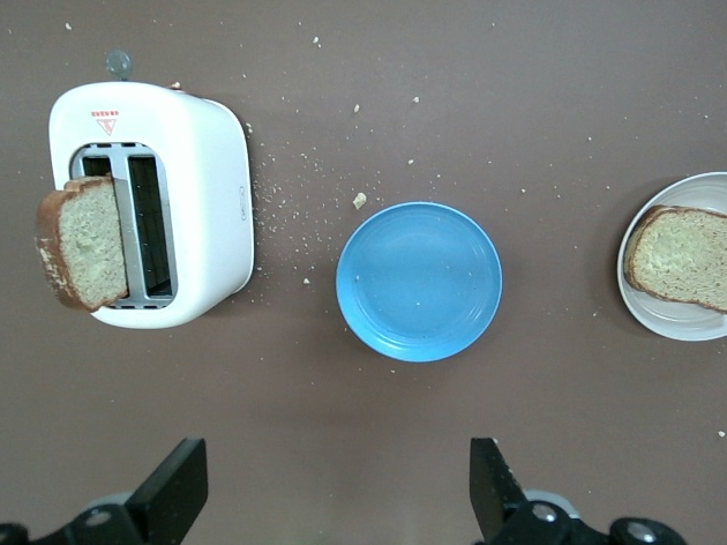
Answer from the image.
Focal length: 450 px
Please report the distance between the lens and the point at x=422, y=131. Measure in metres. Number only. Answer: 0.519
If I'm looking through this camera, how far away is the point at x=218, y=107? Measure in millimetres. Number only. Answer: 489
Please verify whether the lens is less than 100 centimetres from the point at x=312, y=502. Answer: yes
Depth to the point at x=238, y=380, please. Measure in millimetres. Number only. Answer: 607
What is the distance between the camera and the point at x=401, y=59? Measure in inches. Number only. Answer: 19.8
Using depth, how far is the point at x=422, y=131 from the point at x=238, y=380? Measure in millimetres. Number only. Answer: 402
